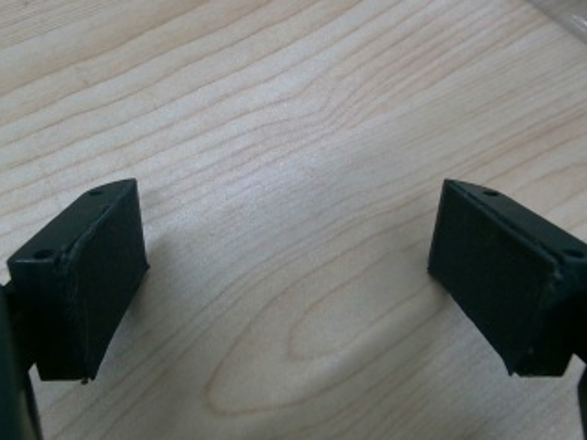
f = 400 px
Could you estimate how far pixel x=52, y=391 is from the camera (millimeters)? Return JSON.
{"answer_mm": 86}
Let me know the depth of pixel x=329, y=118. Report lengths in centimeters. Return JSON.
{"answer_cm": 12.4}
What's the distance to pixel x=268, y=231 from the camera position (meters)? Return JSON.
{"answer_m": 0.107}
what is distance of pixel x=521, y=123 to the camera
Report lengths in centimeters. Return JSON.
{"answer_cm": 13.0}
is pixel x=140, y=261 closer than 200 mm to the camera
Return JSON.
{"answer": true}
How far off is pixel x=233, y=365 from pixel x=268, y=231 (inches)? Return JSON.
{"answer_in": 1.4}
